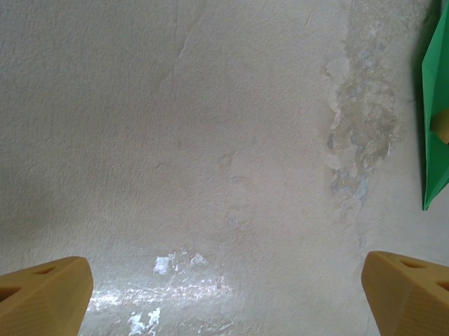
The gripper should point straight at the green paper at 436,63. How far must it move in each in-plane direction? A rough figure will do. 177 mm right; 50 mm up
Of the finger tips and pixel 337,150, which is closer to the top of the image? pixel 337,150
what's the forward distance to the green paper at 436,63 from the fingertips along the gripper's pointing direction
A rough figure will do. 174 mm
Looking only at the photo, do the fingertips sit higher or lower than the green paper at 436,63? lower
